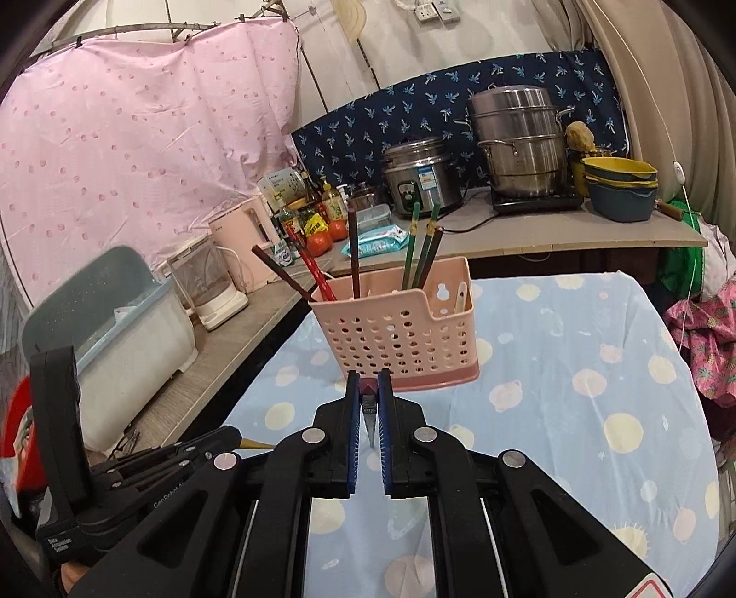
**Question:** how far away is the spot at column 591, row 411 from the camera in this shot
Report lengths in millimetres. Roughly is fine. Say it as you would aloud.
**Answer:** two hundred thirty-two millimetres

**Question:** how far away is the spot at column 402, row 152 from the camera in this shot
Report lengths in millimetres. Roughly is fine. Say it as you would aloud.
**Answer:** eight hundred seventeen millimetres

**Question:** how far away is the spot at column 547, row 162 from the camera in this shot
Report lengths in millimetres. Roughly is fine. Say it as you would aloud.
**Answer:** five hundred eighty-nine millimetres

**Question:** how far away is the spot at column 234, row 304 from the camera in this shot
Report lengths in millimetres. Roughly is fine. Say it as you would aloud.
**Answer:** six hundred seventy-one millimetres

